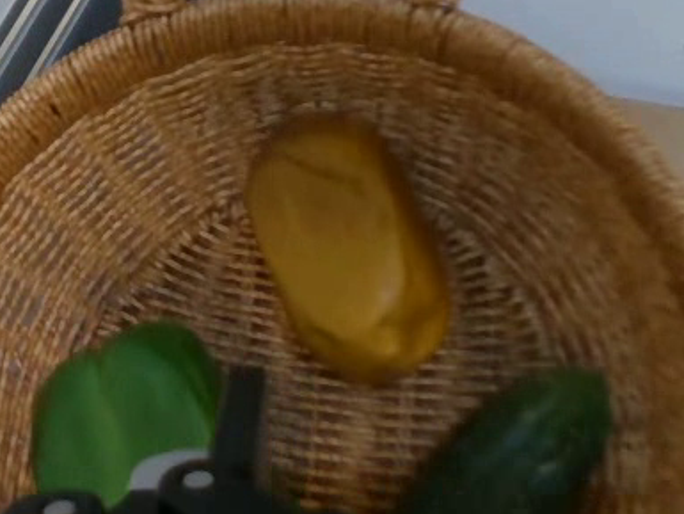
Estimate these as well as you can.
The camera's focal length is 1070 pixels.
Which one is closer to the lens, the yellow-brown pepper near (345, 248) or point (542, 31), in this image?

The yellow-brown pepper near (345, 248), I think.

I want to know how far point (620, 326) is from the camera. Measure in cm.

Its depth is about 33.1 cm.

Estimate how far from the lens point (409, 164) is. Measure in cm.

The depth is 38.5 cm.

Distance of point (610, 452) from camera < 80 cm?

Yes.

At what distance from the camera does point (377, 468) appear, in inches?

Depth: 14.2 in.

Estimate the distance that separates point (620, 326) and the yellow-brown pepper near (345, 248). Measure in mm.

Estimated: 87 mm.

